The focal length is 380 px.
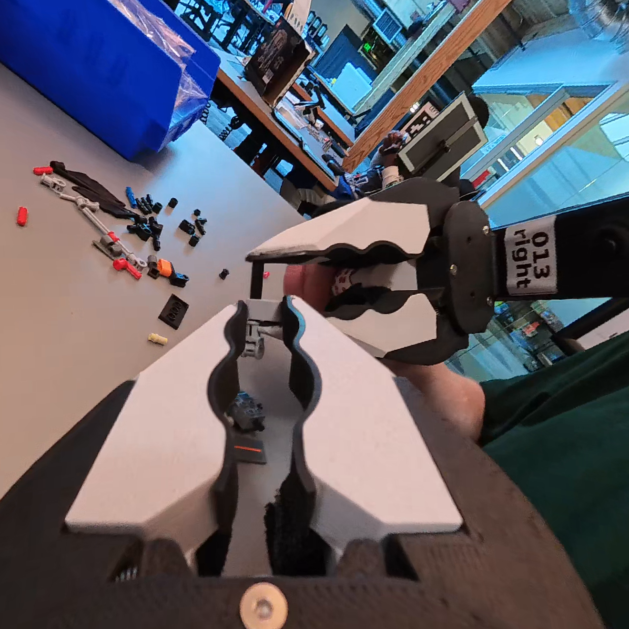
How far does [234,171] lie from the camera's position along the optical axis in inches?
23.24

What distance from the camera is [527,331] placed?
4.62 m

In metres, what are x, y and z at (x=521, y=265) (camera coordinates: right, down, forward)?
(0.111, -0.025, 0.232)

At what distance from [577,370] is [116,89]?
0.48 metres

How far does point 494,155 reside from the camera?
15.617 ft

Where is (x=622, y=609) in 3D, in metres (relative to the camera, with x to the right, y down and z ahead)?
(0.159, 0.156, 0.212)

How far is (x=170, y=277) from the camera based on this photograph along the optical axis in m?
0.30

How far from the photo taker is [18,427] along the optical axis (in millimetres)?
151

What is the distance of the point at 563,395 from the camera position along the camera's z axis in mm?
347

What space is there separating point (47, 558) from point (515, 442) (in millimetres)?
342

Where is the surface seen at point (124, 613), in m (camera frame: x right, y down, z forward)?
(-0.024, 0.038, 0.043)

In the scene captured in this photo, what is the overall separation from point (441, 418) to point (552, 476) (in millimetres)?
258

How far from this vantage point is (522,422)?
1.160 ft

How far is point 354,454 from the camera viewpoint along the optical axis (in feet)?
0.24

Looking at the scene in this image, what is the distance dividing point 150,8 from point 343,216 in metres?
0.49

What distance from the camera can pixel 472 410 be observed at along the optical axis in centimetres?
38.2
